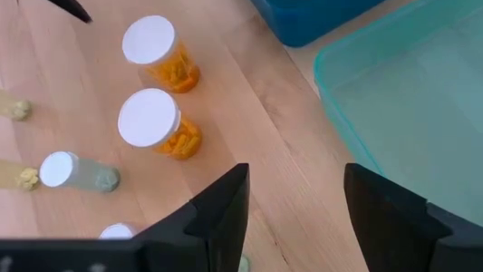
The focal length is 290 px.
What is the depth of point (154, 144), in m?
0.20
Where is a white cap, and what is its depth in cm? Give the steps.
Position in the image: (150, 115)
Edges: (125, 141), (170, 96)
Size in pixels = √((170 − 125)² + (141 − 96)²) = 64 px
Physical size ≈ 4.3 cm
Distance from the camera = focal length × physical size / size in pixels = 290 × 4.3 / 64 = 19.5 cm
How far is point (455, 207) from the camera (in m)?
0.22
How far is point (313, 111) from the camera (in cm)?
25.8
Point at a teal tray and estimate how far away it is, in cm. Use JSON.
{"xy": [438, 81], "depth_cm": 25.1}
